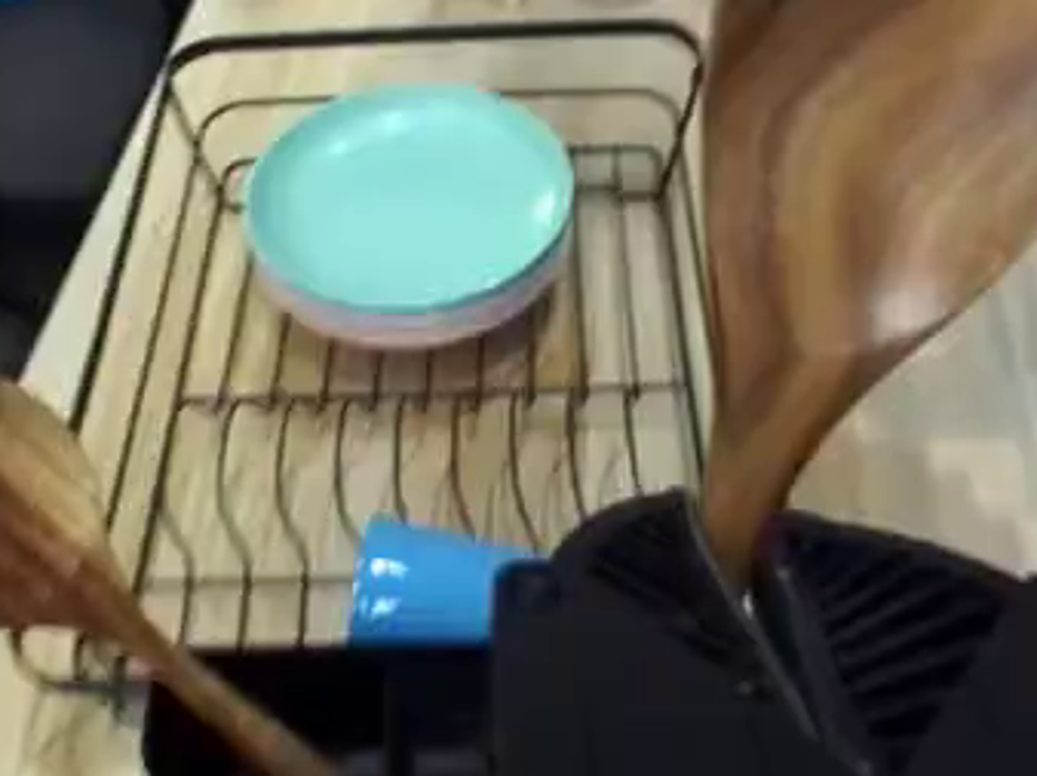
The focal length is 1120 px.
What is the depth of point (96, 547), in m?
0.350
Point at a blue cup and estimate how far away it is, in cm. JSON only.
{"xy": [424, 572], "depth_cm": 43.2}
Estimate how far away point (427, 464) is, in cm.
57.3
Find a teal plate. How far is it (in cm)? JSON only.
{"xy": [409, 188], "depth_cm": 62.5}
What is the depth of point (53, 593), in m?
0.340
